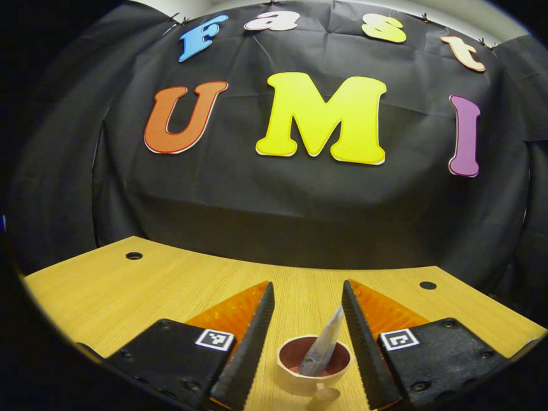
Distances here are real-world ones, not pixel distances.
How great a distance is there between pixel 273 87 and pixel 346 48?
0.308m

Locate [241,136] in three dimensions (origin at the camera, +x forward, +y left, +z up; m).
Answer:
(0.536, 0.096, 0.215)

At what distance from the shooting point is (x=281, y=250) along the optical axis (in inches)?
21.49

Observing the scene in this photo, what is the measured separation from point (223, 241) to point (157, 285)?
25.0cm

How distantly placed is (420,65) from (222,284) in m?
0.959

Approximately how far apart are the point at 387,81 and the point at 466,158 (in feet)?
1.218

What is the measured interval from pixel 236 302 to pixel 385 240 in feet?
1.708

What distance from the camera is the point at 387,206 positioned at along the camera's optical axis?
0.479 metres

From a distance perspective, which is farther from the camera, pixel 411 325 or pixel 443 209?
pixel 443 209

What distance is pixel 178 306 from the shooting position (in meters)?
0.297

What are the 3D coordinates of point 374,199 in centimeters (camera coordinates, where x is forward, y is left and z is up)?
(48.2, -25.8, 1.8)

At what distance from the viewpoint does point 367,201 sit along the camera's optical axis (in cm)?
48.6

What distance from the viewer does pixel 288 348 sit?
0.506 ft

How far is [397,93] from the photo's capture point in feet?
1.427

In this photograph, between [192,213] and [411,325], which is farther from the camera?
[192,213]

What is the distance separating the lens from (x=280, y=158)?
1.715ft

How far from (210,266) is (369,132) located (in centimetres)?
57.8

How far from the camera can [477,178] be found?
40.1cm

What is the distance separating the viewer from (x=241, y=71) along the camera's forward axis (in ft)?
1.759

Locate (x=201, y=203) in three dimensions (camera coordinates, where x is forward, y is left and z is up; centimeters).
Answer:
(55.7, 20.9, 0.5)
